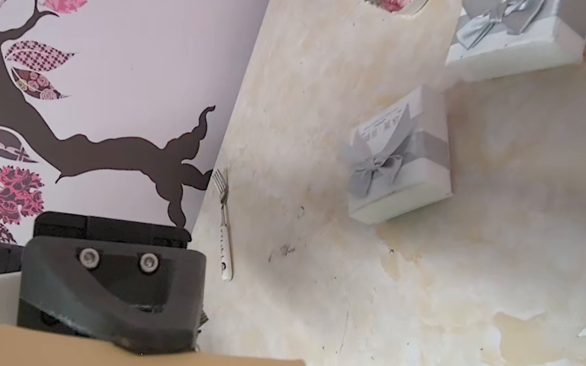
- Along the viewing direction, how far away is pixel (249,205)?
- 58.6 centimeters
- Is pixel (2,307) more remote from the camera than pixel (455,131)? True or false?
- False
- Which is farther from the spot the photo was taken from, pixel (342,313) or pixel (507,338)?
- Pixel (342,313)
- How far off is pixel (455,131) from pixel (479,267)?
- 10.1 centimeters
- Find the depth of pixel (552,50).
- 27.6 centimeters
